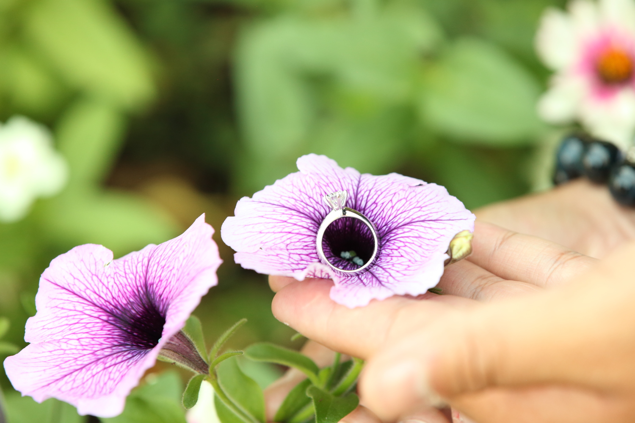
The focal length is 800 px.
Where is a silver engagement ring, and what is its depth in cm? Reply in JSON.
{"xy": [340, 214], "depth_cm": 23.1}
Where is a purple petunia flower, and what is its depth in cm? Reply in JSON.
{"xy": [349, 240], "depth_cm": 24.5}
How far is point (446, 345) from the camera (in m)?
0.184
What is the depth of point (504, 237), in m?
0.278
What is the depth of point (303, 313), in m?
0.223
